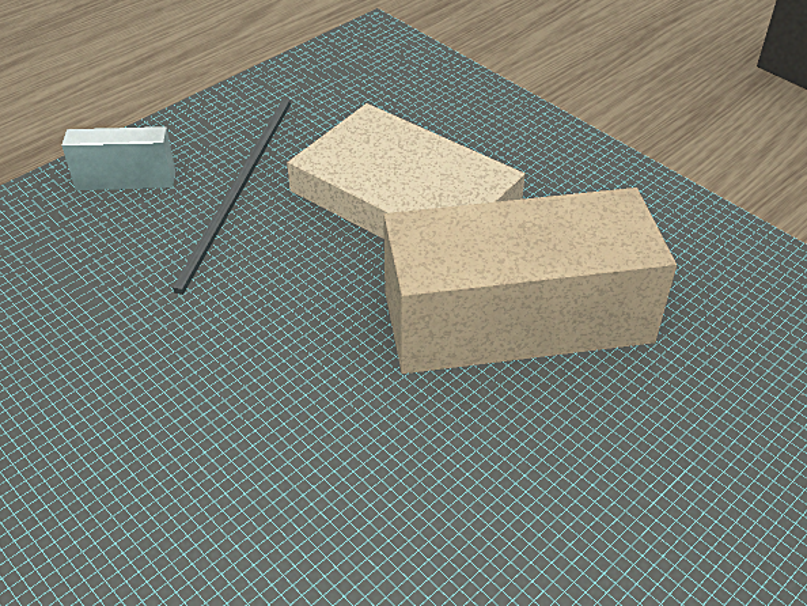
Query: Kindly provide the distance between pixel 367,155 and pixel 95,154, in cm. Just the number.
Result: 23.5
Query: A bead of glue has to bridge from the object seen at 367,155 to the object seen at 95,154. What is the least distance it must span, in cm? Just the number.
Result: 10.6
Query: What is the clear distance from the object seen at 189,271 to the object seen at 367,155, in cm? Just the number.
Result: 4.2
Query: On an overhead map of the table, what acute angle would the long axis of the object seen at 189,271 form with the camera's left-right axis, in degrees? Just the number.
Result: 76
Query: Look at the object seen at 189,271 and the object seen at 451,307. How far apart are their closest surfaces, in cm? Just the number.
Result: 15.6
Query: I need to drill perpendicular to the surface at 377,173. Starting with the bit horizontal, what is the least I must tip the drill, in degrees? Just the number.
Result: 90
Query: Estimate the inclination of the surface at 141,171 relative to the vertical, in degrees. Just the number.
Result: 0
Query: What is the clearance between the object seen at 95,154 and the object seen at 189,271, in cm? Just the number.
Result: 5.3
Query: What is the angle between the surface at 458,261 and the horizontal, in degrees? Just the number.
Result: 0
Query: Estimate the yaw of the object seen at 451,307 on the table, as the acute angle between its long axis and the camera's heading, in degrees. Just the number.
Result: 81
